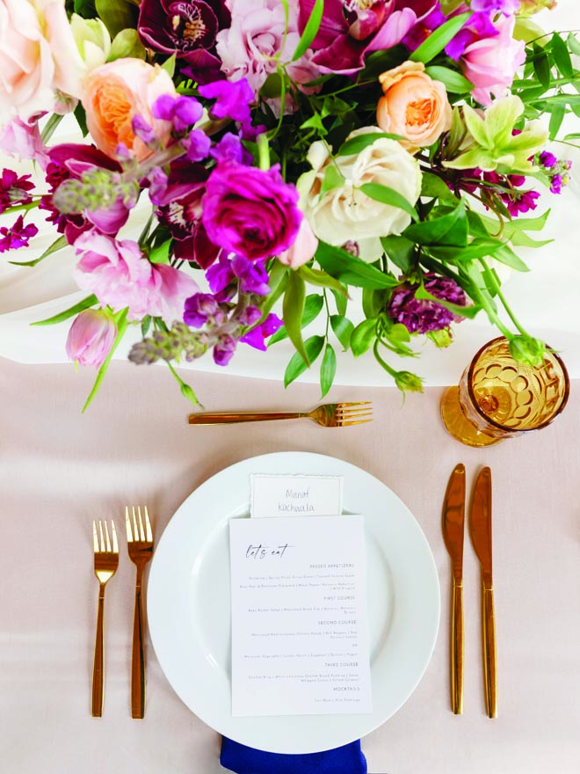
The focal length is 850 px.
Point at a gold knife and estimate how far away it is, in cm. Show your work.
Position in the image: (487, 581)
Edge pixels: (482, 469), (492, 717)
Size in pixels = √((492 - 482)² + (717 - 469)²) = 248 px
Actual size ≈ 22.9 cm
Depth = focal length · actual size / size in pixels = 850 · 22.9 / 248 = 78.5 cm
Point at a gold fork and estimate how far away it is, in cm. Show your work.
Position in the image: (139, 559)
Edge pixels: (139, 507), (139, 716)
Size in pixels = 716 - 507 = 209 px
Actual size ≈ 19.0 cm
Depth = focal length · actual size / size in pixels = 850 · 19.0 / 209 = 77.3 cm
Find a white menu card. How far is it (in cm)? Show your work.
Position in the image: (300, 616)
Edge pixels: (296, 517), (303, 714)
Size in pixels = √((303 - 296)² + (714 - 517)²) = 197 px
Actual size ≈ 17.5 cm
Depth = focal length · actual size / size in pixels = 850 · 17.5 / 197 = 75.5 cm
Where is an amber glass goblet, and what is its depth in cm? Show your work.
Position in the image: (503, 396)
Edge pixels: (443, 418), (567, 373)
Size in pixels = √((567 - 443)² + (418 - 373)²) = 132 px
Actual size ≈ 12.1 cm
Depth = focal length · actual size / size in pixels = 850 · 12.1 / 132 = 77.9 cm
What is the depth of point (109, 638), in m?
0.768
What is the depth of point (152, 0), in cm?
48.2
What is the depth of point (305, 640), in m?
0.753
